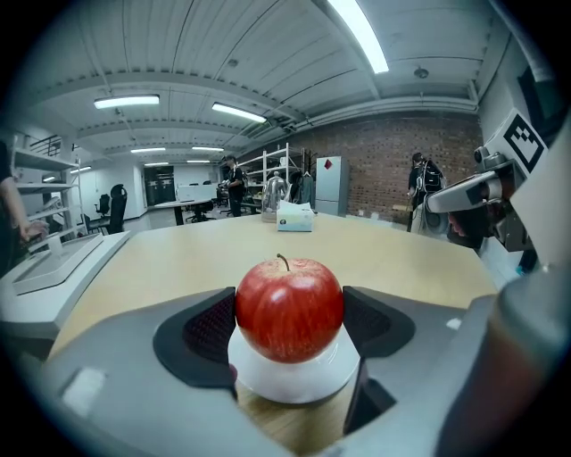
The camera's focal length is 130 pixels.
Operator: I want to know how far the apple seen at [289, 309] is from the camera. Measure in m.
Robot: 0.06 m
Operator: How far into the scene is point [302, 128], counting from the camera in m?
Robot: 3.02 m
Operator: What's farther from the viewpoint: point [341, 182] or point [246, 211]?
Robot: point [246, 211]
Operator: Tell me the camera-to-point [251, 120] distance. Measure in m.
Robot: 3.19 m
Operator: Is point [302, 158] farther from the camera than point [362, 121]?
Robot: yep
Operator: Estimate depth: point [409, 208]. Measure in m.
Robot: 1.48 m
